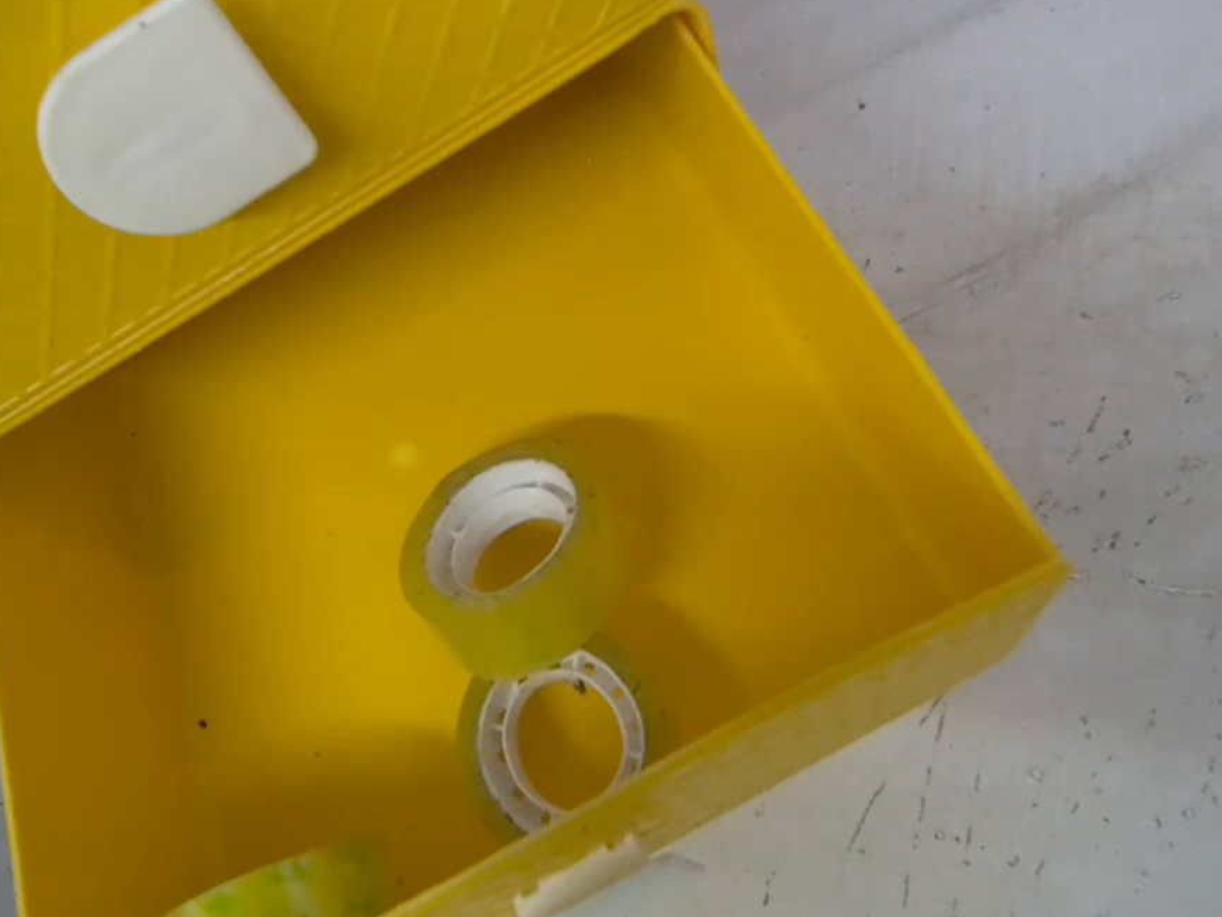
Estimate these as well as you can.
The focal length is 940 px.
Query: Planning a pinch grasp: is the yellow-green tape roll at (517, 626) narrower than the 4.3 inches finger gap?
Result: Yes.
